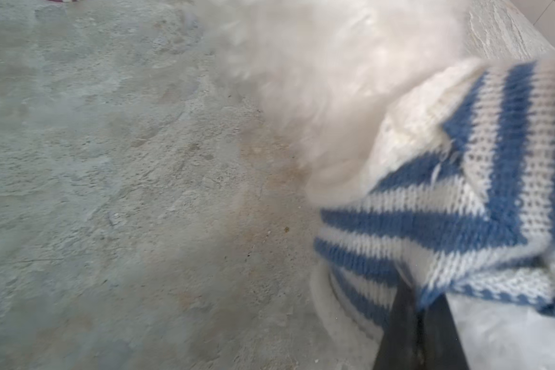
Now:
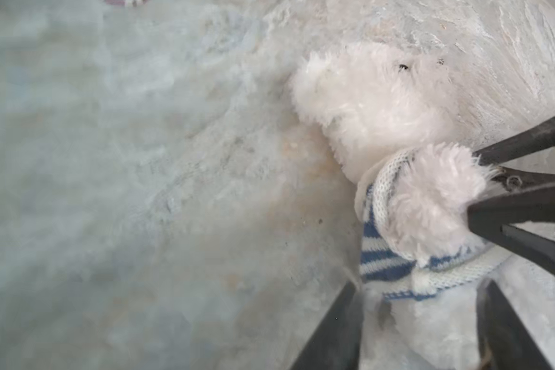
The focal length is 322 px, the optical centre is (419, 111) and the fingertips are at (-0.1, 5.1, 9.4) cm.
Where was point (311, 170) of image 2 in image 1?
[277, 176]
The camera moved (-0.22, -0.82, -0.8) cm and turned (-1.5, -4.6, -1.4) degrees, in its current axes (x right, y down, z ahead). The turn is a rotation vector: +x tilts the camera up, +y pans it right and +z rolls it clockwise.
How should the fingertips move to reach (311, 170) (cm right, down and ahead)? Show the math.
In image 1: (277, 176)
Lens distortion: small
Without the rotation = (277, 176) rotated by (1.5, 4.6, 1.4) degrees = (306, 162)
Parallax in y = 162 - 170 = -8 px, too small to triangulate
Depth ≈ 28.1 cm
Right of the camera ≈ -9.3 cm
Down from the camera ≈ 4.8 cm
Offset = (right, down, depth) - fingertips = (-9.3, 4.8, 28.1) - (-0.1, 5.1, 9.4) = (-9.2, -0.3, 18.7) cm
Between the fingers? no
